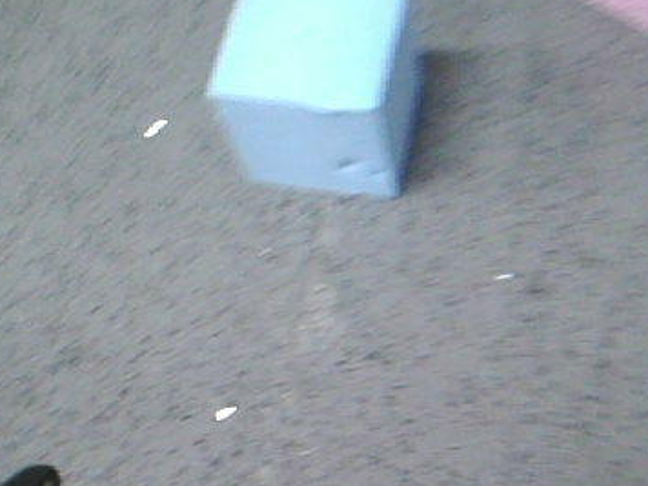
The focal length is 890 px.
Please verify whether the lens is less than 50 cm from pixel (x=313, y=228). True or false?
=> True.
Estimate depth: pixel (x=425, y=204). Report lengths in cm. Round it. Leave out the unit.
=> 35
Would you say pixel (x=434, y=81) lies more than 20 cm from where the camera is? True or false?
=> True.
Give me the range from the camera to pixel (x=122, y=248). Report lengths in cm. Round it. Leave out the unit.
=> 36
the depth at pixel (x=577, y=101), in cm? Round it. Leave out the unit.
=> 36
